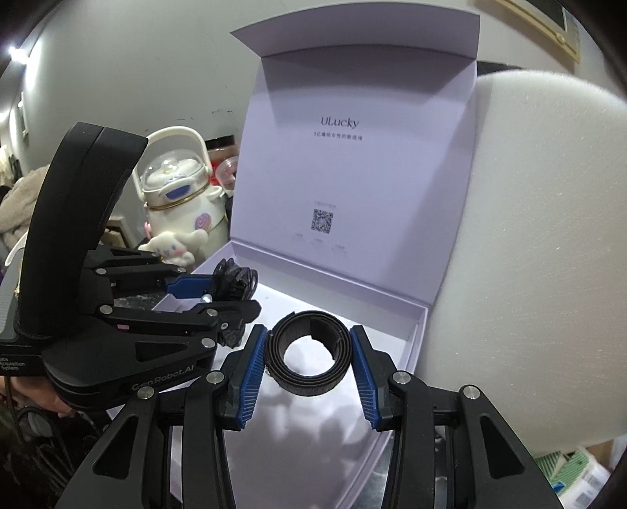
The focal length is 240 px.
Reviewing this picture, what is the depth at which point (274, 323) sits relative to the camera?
0.25 m

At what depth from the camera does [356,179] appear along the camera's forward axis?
0.19m

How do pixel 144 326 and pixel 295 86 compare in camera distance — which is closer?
pixel 144 326

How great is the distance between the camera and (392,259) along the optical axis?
0.19 meters

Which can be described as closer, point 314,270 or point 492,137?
point 492,137

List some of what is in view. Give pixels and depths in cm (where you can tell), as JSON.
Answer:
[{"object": "open pale lilac gift box", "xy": [419, 329], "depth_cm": 18.0}, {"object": "large white foam slab", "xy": [549, 234]}, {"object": "rolled black strap coil", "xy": [309, 348], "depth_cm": 22.4}]

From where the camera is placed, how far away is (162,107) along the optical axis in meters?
0.40

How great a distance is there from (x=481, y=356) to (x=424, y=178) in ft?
0.43

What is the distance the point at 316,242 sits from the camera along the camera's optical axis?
21.7 cm

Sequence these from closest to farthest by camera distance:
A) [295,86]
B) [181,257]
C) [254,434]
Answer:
[254,434] → [295,86] → [181,257]

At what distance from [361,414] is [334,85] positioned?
0.942 feet

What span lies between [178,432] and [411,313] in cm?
23.4

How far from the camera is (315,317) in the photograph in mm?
118

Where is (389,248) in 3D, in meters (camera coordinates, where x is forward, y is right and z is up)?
(0.188, 0.065, 0.015)

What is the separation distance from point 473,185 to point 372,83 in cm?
11.7

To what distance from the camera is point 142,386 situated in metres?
0.07

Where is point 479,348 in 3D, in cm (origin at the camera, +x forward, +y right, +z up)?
(12.0, 10.9, -5.2)

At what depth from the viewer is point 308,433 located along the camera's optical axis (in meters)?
0.16
